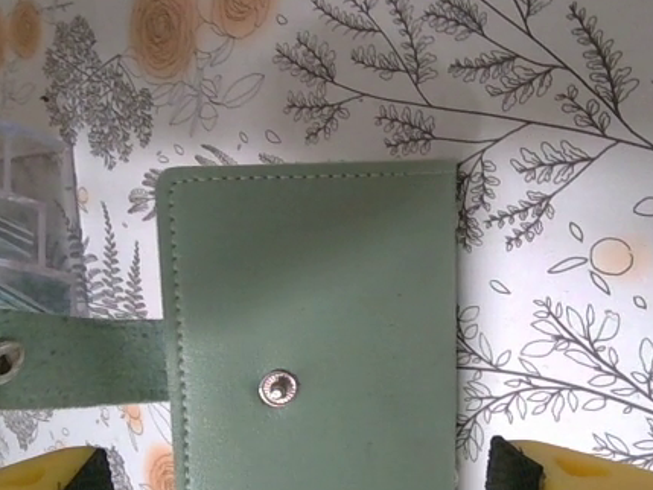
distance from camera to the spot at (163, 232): 5.1 inches
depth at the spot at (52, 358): 5.0 inches
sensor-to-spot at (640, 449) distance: 5.6 inches
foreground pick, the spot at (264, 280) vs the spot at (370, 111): the spot at (264, 280)
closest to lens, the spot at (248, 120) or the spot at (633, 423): the spot at (633, 423)
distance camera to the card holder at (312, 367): 5.7 inches
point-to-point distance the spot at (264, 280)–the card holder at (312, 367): 1.0 inches
